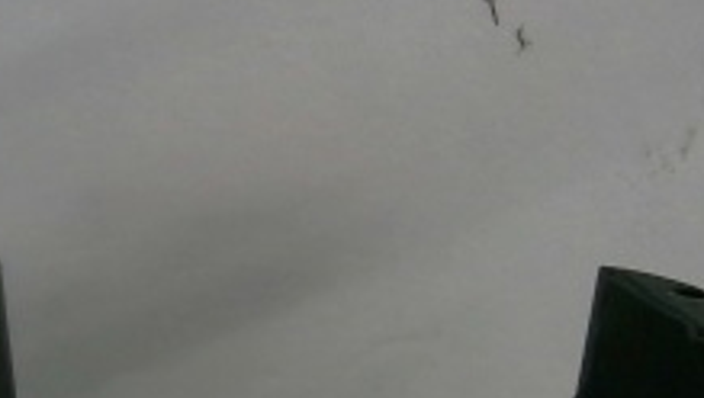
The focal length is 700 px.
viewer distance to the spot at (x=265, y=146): 15 cm.
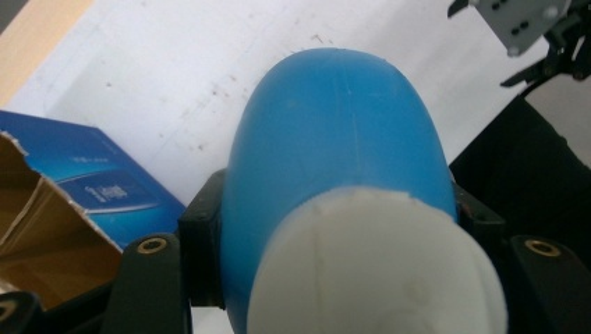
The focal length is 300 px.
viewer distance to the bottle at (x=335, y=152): 8 cm.
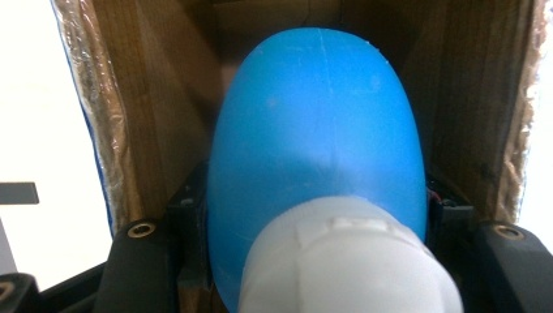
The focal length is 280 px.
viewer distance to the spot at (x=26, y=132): 23 cm.
